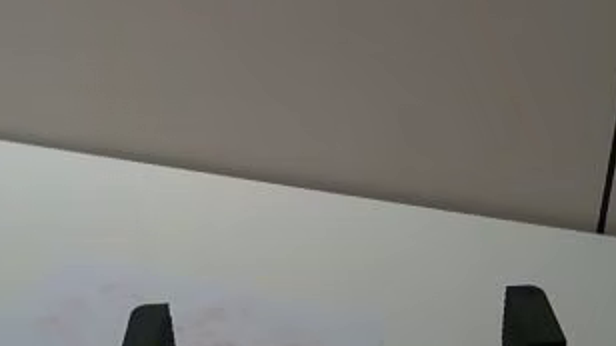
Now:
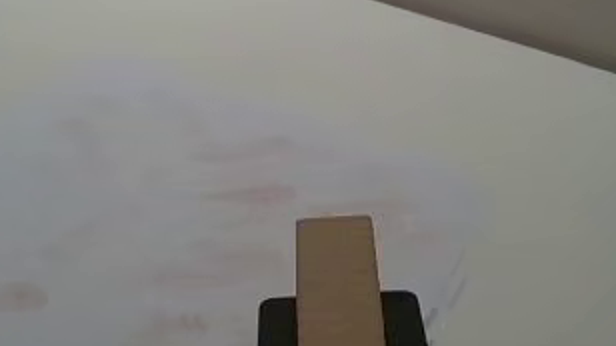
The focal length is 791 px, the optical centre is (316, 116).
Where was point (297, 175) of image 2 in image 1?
[230, 331]
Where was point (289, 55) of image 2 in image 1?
[210, 238]
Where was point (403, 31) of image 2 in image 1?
[297, 205]
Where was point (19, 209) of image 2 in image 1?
out of view
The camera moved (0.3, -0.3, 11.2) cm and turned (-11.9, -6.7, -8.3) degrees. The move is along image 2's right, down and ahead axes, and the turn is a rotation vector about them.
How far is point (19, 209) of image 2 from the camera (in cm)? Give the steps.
Same point in image 1: out of view, so can't triangulate
Depth ≈ 30.1 cm
